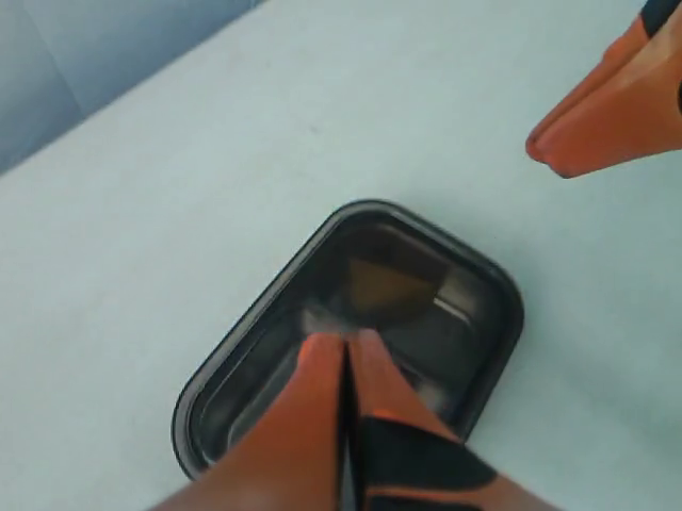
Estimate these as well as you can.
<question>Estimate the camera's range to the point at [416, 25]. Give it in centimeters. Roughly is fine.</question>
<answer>65 cm.</answer>
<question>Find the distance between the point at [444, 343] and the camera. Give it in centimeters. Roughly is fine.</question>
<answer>40 cm.</answer>
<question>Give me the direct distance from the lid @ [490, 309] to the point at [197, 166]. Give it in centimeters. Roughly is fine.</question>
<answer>31 cm.</answer>
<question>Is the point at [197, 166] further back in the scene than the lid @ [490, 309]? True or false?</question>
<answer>True.</answer>
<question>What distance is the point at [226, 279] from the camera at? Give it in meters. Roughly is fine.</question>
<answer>0.45 m.</answer>
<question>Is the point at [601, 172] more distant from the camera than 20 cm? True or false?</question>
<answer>True.</answer>
